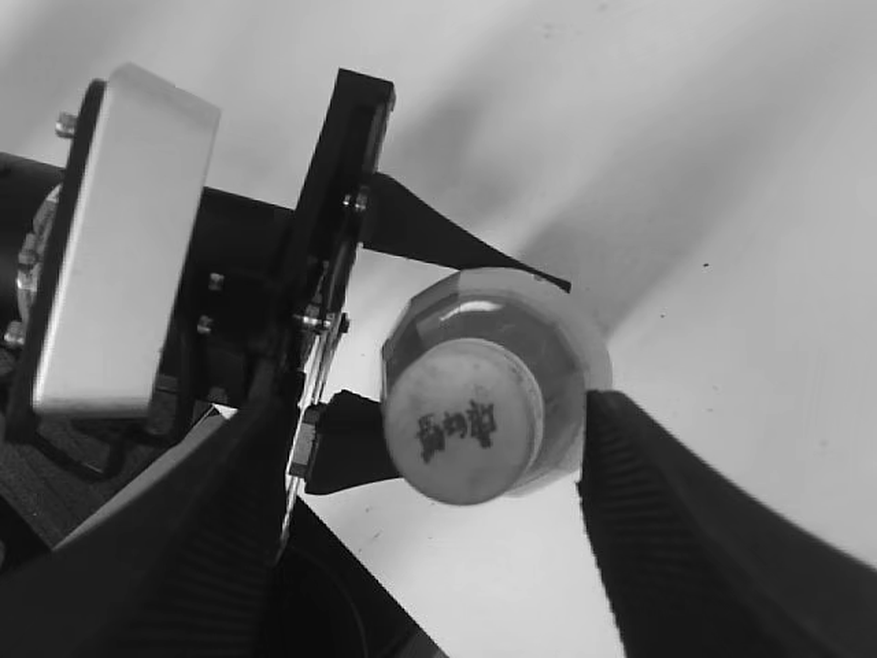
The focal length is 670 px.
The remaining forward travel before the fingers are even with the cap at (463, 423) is 0.3 inches.
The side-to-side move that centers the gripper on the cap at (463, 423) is 0.2 inches to the right.
